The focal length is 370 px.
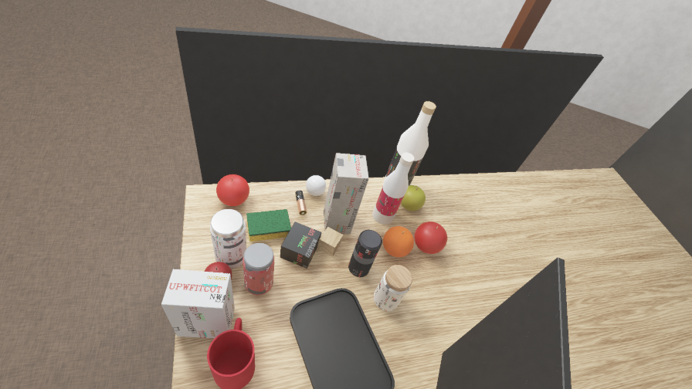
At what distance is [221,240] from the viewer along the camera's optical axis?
2.468 feet

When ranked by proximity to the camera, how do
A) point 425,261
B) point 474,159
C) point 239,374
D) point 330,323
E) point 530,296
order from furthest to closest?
1. point 474,159
2. point 425,261
3. point 330,323
4. point 239,374
5. point 530,296

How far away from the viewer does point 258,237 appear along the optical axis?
0.895m

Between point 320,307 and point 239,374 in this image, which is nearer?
point 239,374

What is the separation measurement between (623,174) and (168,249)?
6.472 ft

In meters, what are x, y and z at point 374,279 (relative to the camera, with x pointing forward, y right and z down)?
(0.896, 0.070, 0.207)

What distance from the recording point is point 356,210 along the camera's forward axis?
88.8 centimetres

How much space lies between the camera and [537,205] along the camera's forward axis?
3.822 feet

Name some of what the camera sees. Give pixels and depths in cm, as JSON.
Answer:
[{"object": "can", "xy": [364, 252], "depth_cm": 80.6}, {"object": "bottle", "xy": [414, 141], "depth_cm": 93.3}, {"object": "ball", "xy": [316, 185], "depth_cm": 99.0}, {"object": "jar", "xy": [392, 288], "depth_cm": 76.9}]

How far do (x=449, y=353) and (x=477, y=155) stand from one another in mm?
1227

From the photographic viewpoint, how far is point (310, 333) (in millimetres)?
785

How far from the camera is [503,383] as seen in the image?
1.420 ft

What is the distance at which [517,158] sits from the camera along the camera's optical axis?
5.886ft

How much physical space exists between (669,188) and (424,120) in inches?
36.07

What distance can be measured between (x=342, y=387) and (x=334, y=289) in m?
0.203

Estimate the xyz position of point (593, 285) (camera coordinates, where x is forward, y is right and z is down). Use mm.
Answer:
(1003, 673, 247)

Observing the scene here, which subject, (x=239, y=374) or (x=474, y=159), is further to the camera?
(x=474, y=159)

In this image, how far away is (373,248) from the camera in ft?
2.607
